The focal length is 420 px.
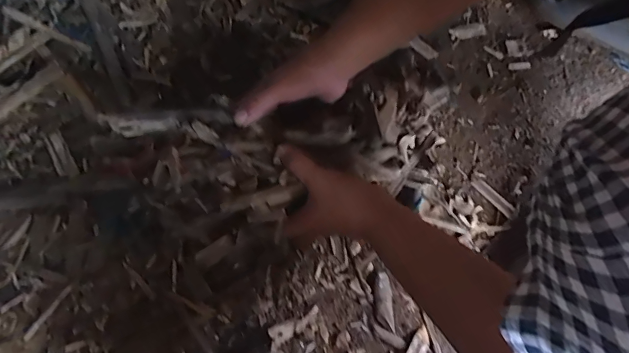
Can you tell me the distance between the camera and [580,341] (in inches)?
6.60

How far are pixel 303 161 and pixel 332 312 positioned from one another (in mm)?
206

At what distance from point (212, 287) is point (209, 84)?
26.4 centimetres

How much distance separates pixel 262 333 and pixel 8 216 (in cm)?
31.5

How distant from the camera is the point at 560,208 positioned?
0.593ft

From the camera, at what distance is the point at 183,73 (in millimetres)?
544

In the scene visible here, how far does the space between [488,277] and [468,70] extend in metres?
0.34

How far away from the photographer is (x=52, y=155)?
1.685ft

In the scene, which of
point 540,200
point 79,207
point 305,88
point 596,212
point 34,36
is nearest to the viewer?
point 596,212

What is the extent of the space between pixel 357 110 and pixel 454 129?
171 mm

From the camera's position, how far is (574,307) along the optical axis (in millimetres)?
168

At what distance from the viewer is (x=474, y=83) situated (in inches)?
22.71

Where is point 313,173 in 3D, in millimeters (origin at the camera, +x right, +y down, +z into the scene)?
(-1, -3, 378)

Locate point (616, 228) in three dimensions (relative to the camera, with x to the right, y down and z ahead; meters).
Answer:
(0.106, 0.018, 0.149)

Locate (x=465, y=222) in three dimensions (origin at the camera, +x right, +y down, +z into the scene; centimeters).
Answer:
(18.9, 5.8, 52.6)

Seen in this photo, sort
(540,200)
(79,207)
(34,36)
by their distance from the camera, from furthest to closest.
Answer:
(34,36), (79,207), (540,200)

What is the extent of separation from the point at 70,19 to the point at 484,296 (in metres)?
0.61

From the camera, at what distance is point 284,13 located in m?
0.59

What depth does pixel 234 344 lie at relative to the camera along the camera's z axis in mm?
470

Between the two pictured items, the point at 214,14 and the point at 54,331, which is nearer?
the point at 54,331

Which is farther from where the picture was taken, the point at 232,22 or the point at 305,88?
the point at 232,22

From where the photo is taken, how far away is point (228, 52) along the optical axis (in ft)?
1.90
